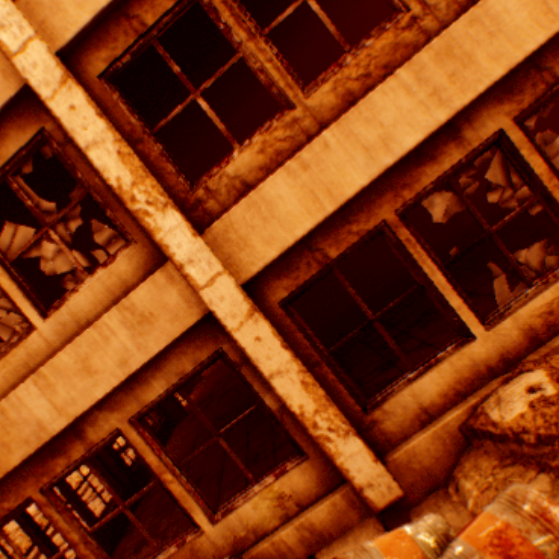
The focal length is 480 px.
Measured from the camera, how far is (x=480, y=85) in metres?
5.12

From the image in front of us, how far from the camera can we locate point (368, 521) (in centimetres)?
504

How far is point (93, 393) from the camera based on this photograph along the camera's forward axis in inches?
197

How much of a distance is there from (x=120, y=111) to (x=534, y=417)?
16.3 ft

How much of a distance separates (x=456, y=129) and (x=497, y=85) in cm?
53

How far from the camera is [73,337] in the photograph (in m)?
5.09

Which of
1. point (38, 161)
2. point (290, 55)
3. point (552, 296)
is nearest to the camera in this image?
point (552, 296)

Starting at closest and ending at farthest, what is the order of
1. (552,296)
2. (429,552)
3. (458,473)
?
1. (429,552)
2. (458,473)
3. (552,296)

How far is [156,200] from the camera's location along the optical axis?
4.90 metres

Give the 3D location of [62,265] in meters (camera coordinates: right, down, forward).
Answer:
(-5.86, -0.35, 12.41)

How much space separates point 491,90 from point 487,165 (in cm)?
827

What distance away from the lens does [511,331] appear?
5348mm

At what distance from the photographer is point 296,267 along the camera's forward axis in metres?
5.20

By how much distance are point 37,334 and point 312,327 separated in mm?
8573

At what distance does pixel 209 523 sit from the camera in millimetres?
5239

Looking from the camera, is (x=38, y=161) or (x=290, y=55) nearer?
(x=38, y=161)

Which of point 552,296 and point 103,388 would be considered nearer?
point 103,388

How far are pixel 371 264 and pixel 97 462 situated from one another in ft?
26.8

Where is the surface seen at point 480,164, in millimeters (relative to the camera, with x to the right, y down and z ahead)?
(4736, -2696, 12946)

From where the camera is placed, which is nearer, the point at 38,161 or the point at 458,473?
the point at 458,473

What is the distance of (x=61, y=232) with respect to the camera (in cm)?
1017

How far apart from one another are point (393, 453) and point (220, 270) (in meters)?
2.67

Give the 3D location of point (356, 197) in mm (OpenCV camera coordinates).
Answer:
(739, -803, 5215)
